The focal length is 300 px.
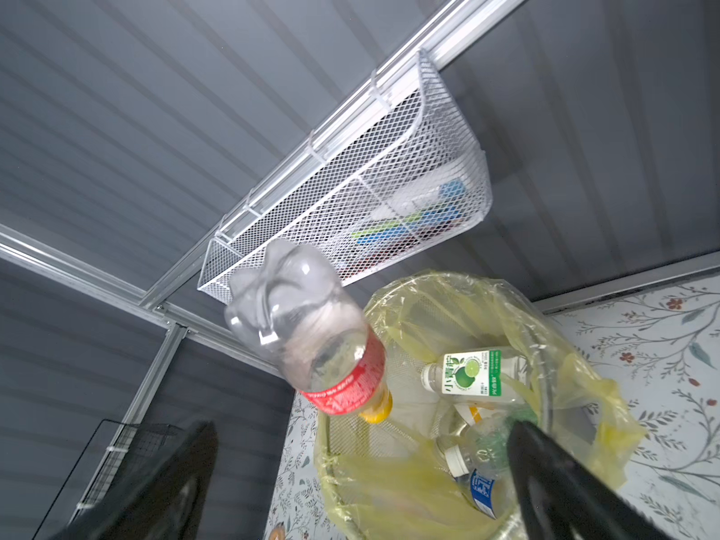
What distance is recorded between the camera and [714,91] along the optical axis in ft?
0.915

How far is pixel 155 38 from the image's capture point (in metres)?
0.296

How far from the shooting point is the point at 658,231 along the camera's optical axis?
41.2 cm

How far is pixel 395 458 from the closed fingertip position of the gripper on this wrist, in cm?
34.9

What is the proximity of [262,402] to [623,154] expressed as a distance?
37.62 inches

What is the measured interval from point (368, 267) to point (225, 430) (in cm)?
72.1

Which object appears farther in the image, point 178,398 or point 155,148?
point 178,398

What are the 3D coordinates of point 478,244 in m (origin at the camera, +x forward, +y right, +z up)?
(0.477, 0.187, 0.038)

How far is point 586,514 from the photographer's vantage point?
63 millimetres

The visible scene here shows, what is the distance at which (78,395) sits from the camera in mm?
636

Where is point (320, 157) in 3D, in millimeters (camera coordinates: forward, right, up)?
(333, -44, 116)

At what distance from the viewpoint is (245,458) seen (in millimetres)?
829

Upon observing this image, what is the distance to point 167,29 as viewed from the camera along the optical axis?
0.288 m

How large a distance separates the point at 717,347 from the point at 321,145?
0.529m

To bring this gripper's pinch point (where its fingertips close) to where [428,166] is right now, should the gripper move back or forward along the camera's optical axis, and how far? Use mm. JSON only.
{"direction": "forward", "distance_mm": 177}

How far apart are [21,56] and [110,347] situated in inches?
22.26

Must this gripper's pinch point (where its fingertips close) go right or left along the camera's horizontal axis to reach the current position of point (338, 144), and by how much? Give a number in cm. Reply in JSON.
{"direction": "left", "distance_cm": 2.3}

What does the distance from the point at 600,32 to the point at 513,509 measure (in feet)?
1.197

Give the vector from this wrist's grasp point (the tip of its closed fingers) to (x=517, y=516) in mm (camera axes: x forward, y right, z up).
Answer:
(111, 106, -107)

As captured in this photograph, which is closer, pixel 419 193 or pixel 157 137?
pixel 419 193

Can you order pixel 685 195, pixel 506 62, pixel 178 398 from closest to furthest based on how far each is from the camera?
pixel 506 62 < pixel 685 195 < pixel 178 398

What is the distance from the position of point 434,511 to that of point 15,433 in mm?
743

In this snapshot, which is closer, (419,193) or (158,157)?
(419,193)

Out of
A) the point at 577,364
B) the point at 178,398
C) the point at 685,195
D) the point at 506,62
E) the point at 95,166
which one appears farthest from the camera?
the point at 178,398

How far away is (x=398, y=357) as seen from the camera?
423 mm

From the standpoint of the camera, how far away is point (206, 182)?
43.1 cm

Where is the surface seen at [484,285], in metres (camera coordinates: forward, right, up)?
(0.299, 0.124, -0.015)
